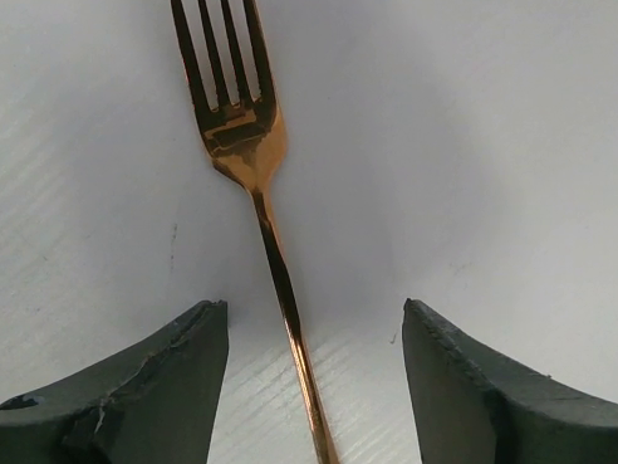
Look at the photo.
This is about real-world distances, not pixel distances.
Measured point to point, the spot at [107, 184] and the spot at [451, 4] are one hundred eleven millimetres apart.
The spot at [382, 5] lies at roughly one hundred forty-one millimetres from the camera.
The spot at [39, 20] appears at a camera distance of one hundred twenty-six millimetres.
In camera coordinates, the spot at [264, 235] has a depth of one hundred forty-eight millimetres.
From where the picture was taken, the spot at [168, 210] is about one hundred forty-two millimetres away.
